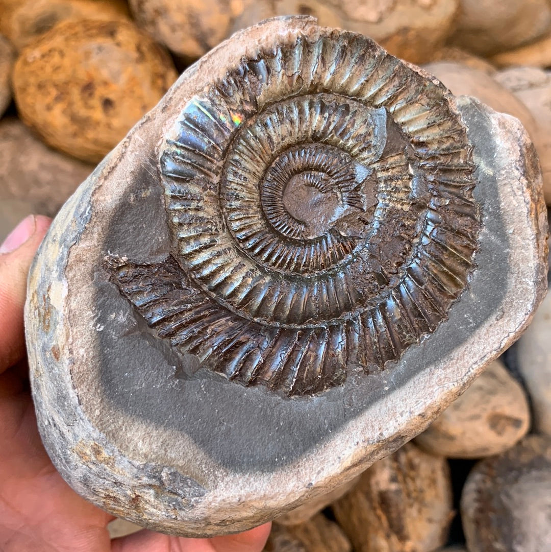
Which is further off, the spot at <436, 315> or the background rock located at <89, 84>? Answer in a sentence.
Of the spot at <436, 315> and the background rock located at <89, 84>, the one with the larger depth is the background rock located at <89, 84>.

camera to the spot at <114, 327> distance pls
No need to be exact. Answer in a sentence.
The z-distance from the camera to the spot at <114, 327> is 180mm.

Can you tell how far the spot at <269, 328> is from the camera? No need to be exact. Tell me briefly.
The camera is separated from the spot at <269, 328> by 186mm.

What's the spatial distance between the background rock located at <89, 84> and the spot at <436, 315>? No need to be exact. Answer in a sentence.
The background rock located at <89, 84> and the spot at <436, 315> are 133mm apart.

Give the depth of the spot at <509, 302> relative to the camera. No need to be exact. Use a full sentence.
The distance between the camera and the spot at <509, 302> comes out to 190mm.

Measure the spot at <269, 328> to the spot at <509, 302>, straight line. No need to be exact. Answer in a sentence.
The spot at <509, 302> lies at a distance from the spot at <269, 328> of about 58mm.

